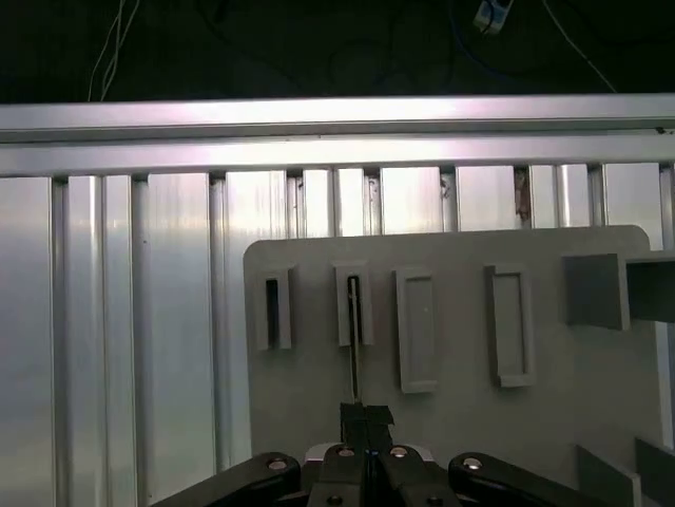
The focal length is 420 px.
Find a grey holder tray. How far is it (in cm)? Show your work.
Location: (479, 367)
Endpoints: (250, 374), (655, 359)
Apparent size = sqrt((655 - 250)^2 + (374 - 359)^2) = 405 px
True size: about 20.6 cm
Depth = focal length * true size / apparent size = 420 * 20.6 / 405 = 21.4 cm
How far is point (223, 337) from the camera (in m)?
0.21
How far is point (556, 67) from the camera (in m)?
1.07
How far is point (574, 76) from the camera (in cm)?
107.6
